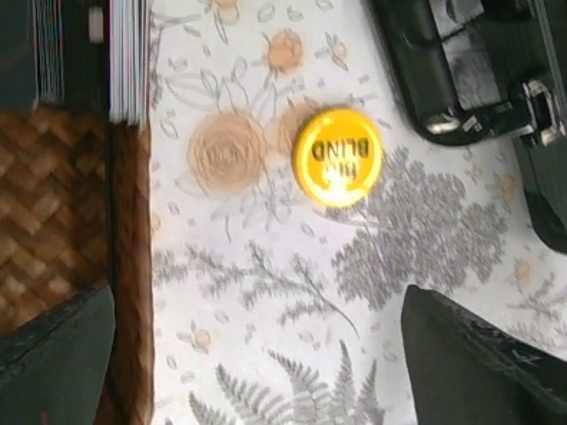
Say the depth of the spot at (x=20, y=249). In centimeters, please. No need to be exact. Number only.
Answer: 26
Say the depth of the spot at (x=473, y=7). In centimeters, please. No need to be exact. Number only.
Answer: 30
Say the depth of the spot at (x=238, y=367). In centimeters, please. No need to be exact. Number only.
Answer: 32
